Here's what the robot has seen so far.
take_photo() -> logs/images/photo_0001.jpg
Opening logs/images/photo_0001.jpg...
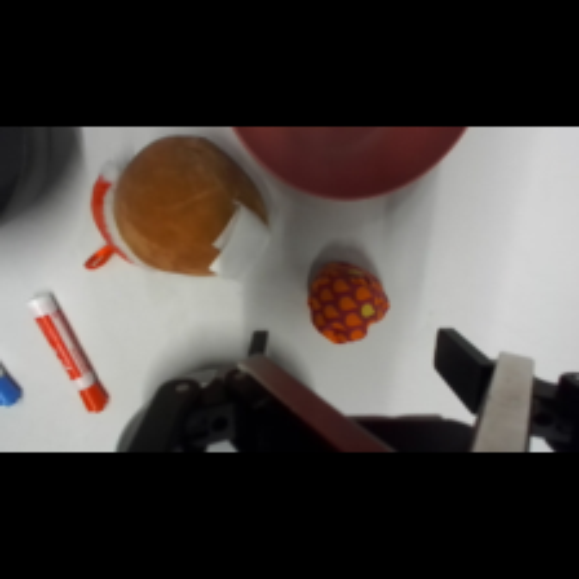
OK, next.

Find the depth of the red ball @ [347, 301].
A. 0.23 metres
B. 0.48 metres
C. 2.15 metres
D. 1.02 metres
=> A.
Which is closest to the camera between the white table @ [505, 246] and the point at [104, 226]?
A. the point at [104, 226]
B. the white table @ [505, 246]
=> A.
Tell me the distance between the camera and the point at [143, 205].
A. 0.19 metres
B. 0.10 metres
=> A.
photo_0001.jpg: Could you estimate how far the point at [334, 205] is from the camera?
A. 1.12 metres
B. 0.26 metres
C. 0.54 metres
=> B.
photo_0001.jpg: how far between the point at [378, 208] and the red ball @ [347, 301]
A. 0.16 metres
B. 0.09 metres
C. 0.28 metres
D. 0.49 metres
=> B.
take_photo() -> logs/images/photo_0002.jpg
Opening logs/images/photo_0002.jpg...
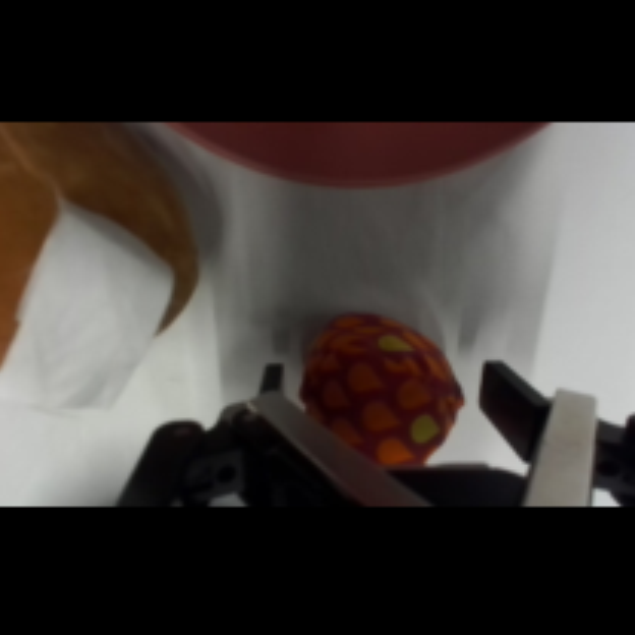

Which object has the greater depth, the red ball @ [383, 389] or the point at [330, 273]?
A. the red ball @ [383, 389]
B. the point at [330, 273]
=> B.
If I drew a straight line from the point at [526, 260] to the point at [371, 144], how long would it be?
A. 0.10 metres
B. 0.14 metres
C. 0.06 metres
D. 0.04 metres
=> A.
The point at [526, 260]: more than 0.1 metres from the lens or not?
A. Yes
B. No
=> A.
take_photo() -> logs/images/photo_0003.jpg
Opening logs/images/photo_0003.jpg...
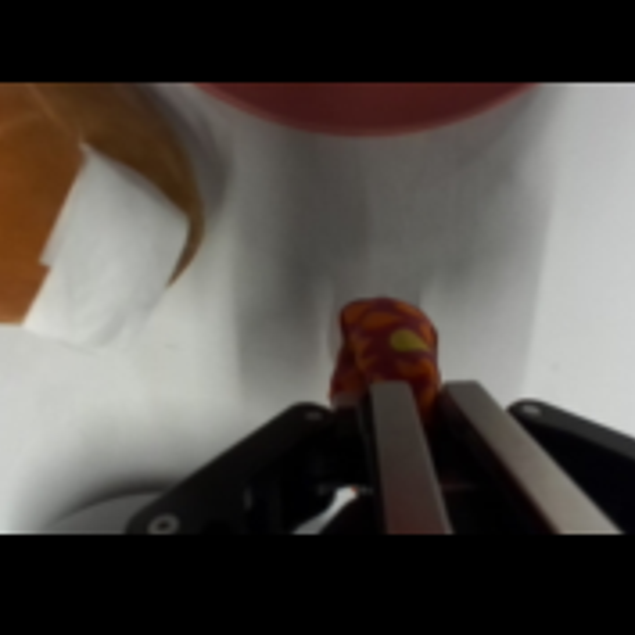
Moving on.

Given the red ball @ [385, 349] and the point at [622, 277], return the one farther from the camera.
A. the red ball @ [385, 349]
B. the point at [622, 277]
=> B.
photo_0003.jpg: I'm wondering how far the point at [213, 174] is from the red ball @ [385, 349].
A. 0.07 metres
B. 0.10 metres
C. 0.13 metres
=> B.
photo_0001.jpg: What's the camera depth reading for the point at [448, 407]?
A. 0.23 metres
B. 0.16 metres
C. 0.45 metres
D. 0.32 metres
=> D.
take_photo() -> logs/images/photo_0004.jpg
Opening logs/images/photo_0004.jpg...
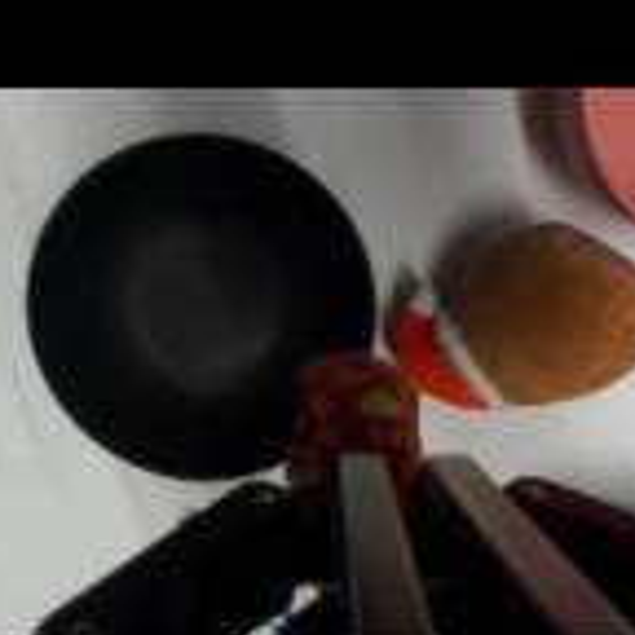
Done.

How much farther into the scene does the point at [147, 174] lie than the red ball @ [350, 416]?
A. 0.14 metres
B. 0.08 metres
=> A.
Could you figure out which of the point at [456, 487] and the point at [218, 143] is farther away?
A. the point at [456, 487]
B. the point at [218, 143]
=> B.
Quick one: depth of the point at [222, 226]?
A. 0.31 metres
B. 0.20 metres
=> A.
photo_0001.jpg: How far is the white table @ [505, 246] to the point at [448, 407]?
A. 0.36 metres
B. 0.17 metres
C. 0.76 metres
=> B.
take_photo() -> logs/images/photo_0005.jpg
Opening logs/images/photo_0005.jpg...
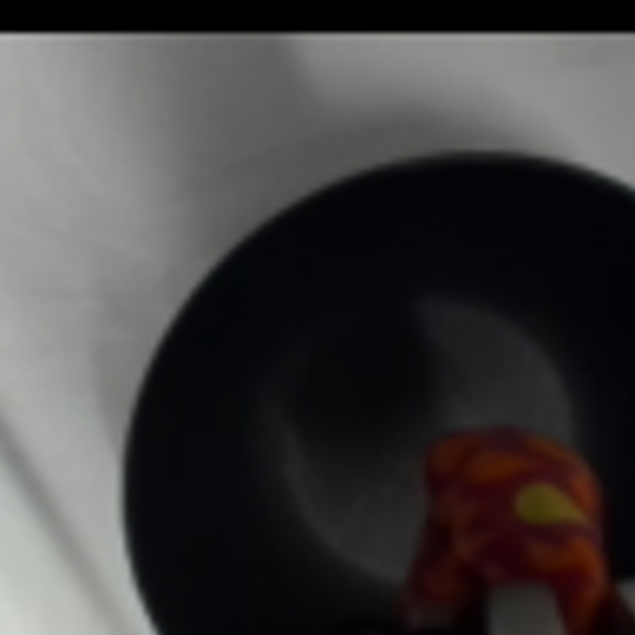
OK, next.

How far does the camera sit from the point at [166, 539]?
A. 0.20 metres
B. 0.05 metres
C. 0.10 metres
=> A.
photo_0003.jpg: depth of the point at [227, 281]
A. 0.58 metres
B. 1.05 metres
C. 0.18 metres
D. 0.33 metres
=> C.
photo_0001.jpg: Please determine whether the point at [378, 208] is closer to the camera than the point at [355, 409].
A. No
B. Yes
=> B.
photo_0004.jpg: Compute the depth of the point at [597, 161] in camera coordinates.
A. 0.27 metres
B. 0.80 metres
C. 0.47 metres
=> A.
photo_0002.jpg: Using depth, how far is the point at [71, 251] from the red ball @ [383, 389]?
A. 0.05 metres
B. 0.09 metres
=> B.
